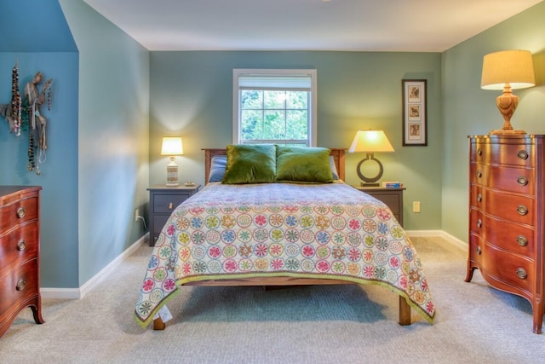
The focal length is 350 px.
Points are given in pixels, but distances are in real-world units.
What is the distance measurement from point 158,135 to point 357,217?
9.40ft

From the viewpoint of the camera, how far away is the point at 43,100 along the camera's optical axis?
245 cm

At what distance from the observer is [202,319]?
2.20 meters

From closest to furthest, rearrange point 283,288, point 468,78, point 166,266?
point 166,266 → point 283,288 → point 468,78

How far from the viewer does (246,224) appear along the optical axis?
6.85 feet

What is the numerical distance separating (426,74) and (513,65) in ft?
5.48

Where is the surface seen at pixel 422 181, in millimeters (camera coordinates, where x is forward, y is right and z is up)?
(4230, 1821, 10)

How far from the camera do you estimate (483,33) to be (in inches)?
132

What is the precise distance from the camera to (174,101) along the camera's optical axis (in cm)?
412

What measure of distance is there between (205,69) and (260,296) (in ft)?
9.03

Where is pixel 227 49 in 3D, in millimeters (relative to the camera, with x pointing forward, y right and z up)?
(4055, -519, 1533)

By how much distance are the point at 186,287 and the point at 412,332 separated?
5.32 ft

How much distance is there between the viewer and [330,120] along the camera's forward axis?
13.7 ft

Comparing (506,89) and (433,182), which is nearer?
(506,89)

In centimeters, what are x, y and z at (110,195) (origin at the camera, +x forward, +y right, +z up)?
(310, -144, -12)

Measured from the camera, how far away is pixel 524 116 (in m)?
2.87

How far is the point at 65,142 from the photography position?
8.24 ft

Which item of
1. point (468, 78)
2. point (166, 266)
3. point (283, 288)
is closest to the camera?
point (166, 266)

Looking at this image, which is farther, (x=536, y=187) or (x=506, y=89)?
(x=506, y=89)

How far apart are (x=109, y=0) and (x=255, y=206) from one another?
1968 mm

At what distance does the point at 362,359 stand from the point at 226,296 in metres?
1.10

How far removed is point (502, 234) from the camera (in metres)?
2.38

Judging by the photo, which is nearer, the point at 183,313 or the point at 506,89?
the point at 183,313
